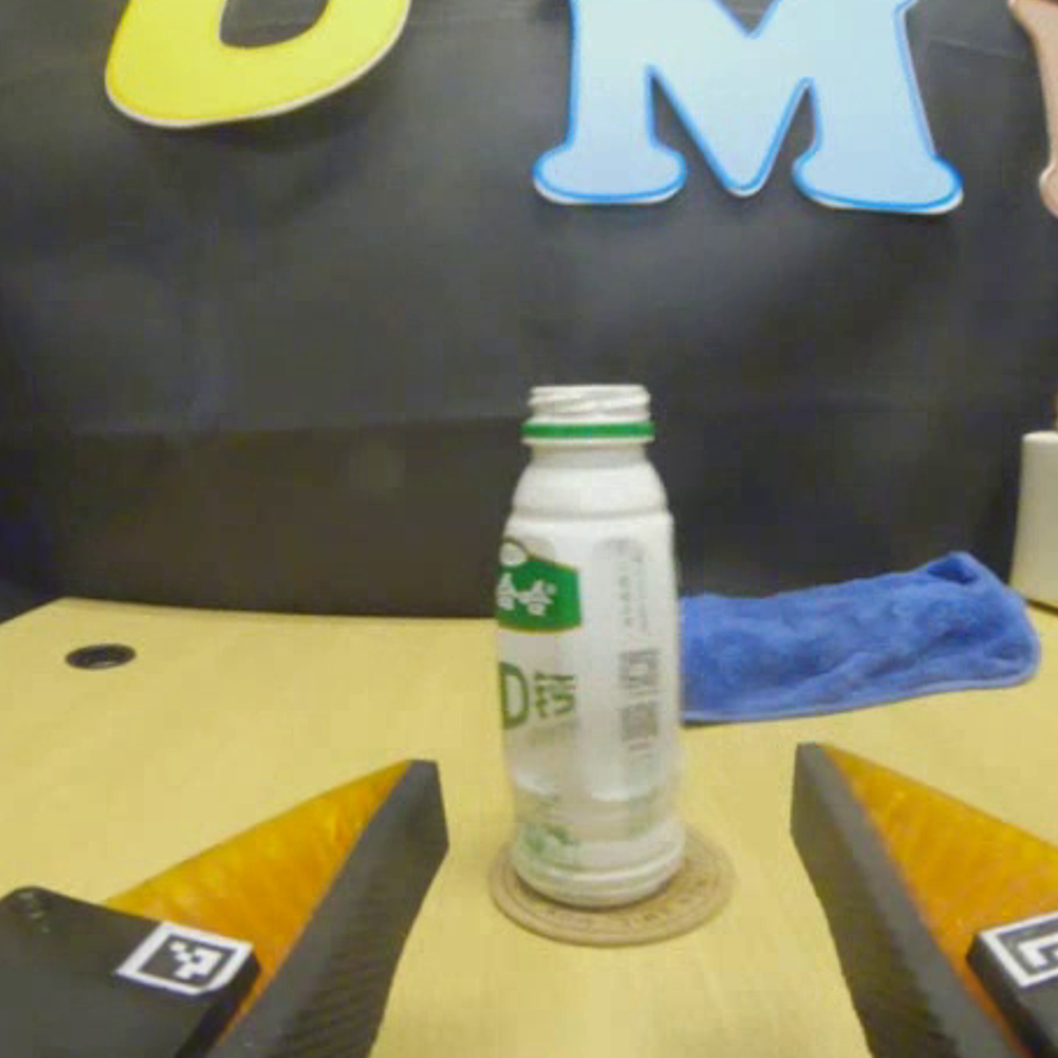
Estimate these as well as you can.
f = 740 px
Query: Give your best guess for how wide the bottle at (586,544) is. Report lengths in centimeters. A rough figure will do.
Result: 6 cm
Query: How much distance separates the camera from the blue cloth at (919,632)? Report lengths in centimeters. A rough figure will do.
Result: 47 cm
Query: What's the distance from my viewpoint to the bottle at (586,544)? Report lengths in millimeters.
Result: 226 mm
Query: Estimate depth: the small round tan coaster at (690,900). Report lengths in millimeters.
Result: 239 mm
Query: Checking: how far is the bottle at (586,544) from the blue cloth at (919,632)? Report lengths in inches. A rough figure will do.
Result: 14 in
